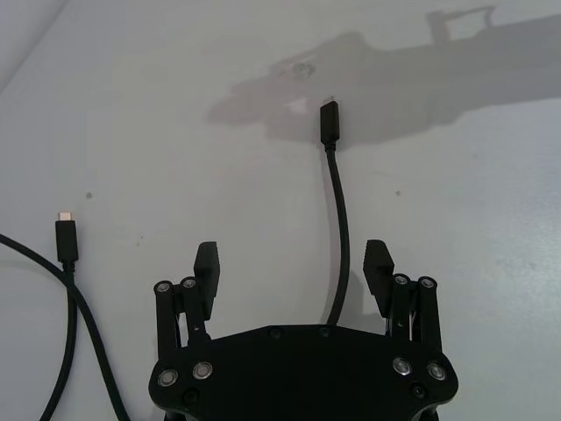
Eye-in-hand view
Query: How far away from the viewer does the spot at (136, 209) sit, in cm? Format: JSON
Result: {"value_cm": 25.0}
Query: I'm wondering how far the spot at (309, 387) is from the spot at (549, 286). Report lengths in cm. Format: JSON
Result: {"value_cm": 16.0}
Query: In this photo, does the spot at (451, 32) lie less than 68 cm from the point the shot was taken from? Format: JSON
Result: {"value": true}
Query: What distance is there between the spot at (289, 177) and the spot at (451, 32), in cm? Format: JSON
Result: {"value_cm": 18.7}
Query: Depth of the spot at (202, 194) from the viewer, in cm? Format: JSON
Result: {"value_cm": 24.1}
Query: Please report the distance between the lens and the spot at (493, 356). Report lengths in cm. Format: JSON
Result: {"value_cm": 17.0}
